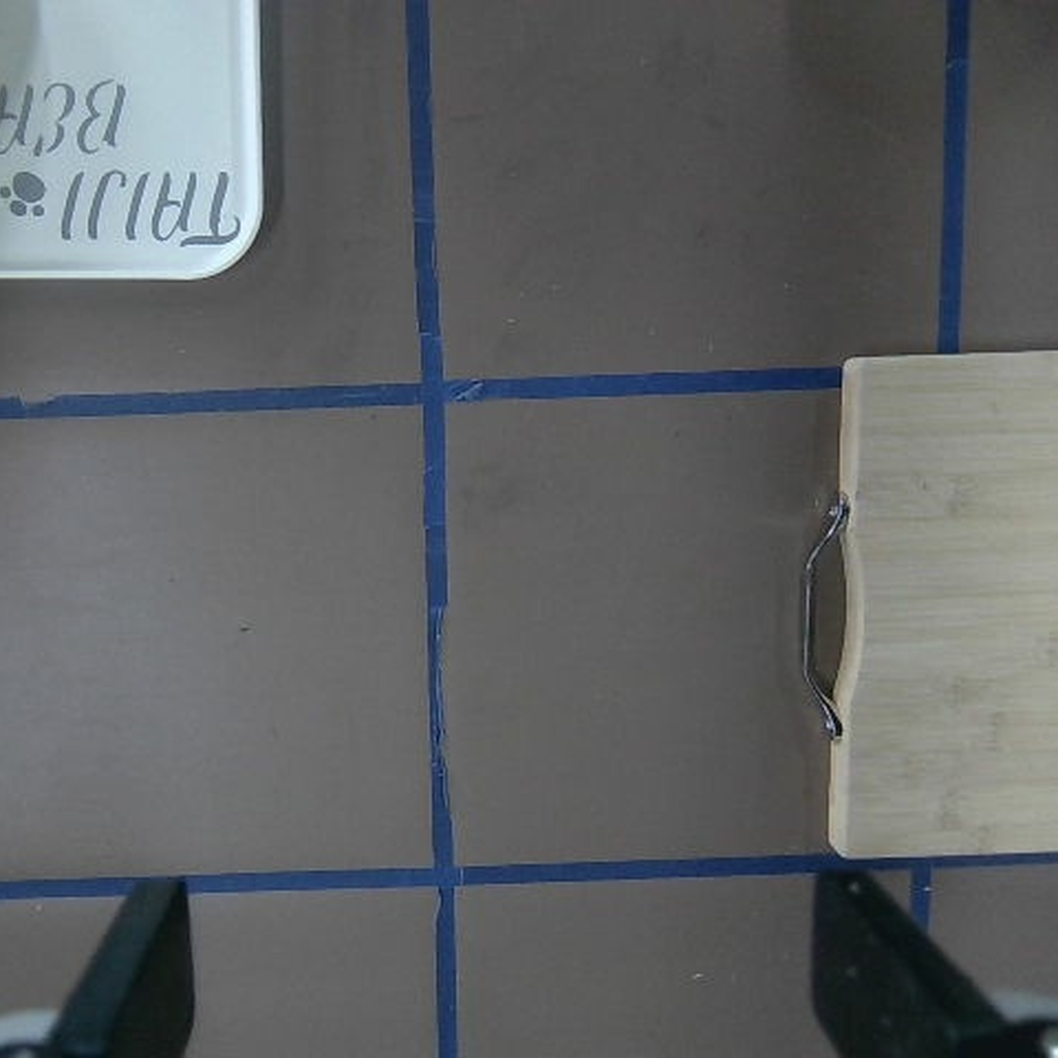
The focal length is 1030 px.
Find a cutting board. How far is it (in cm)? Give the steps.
Location: (979, 461)
Edges: (974, 355), (974, 851)
Size in the image = 851 - 355 = 496 px
Physical size ~ 23.5 cm
Distance from the camera = focal length * physical size / size in the image = 1030 * 23.5 / 496 = 48.8 cm
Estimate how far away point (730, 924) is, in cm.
51.3
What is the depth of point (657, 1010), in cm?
52.0
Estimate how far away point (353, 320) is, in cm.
46.8
